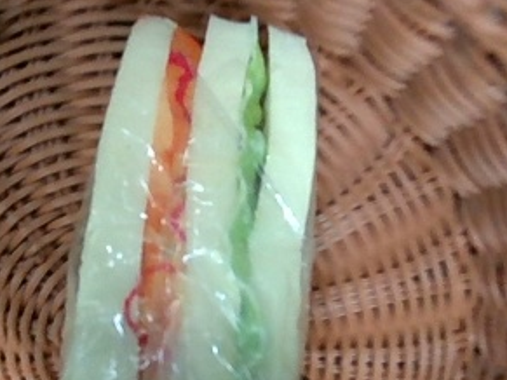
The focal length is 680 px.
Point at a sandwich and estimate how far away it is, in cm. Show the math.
Pixel: (185, 323)
Opposite edges: (68, 307), (304, 327)
Apparent span = √((304 − 68)² + (327 − 307)²) = 237 px
Physical span ≈ 5.1 cm
Distance from the camera = focal length × physical span ÷ apparent span = 680 × 5.1 ÷ 237 = 14.6 cm
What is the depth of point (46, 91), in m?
0.208
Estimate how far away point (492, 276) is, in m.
0.203
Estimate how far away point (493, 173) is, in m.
0.186
